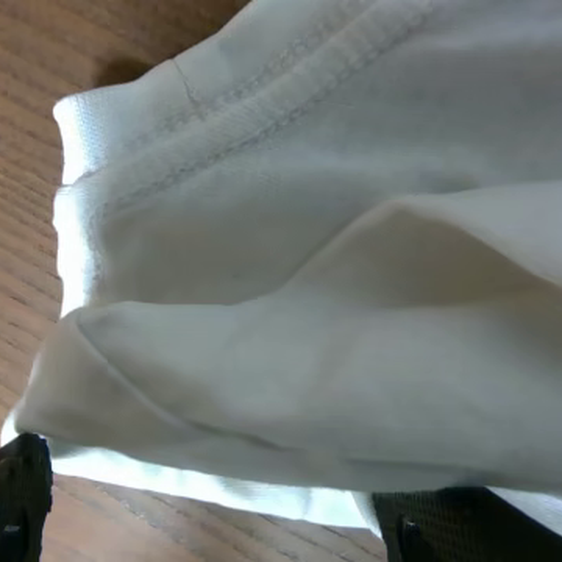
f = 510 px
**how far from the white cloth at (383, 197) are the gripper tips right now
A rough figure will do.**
0.06 m

